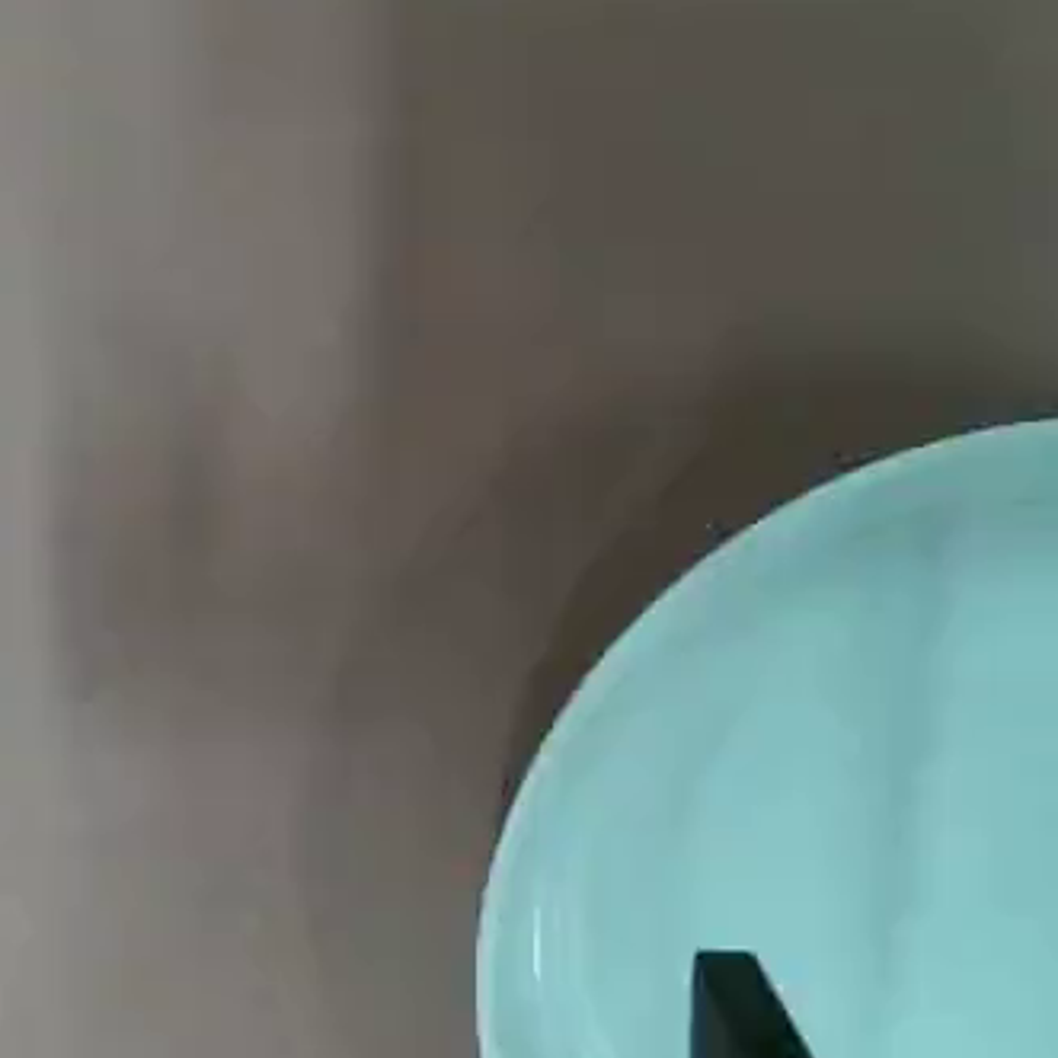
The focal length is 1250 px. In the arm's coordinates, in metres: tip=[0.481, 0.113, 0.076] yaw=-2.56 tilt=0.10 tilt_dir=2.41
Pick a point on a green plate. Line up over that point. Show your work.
Green plate: at (992, 807)
Going straight down, the gripper lands at: (357, 744)
Error right in the image ≈ 0.120 m
Error up in the image ≈ -0.013 m
Image right, in the arm's axes = (cos(yaw), sin(yaw)) = (cos(-2.56), sin(-2.56)) = (-0.836, -0.549)
Image up, in the arm's axes = (-sin(yaw), cos(yaw)) = (0.549, -0.836)
Move = error right · image right + error up · image up = 0.120 · (-0.836, -0.549) + (-0.013) · (0.549, -0.836) = (-0.107, -0.055) m
New position = tip + move = (0.481, 0.113) + (-0.107, -0.055) = (0.374, 0.058) m
Distance to move = √((-0.107)² + (-0.055)²) = 0.120 m
Lined up before the move (within 0.02 m)? 0.120 ≥ 0.02, so no
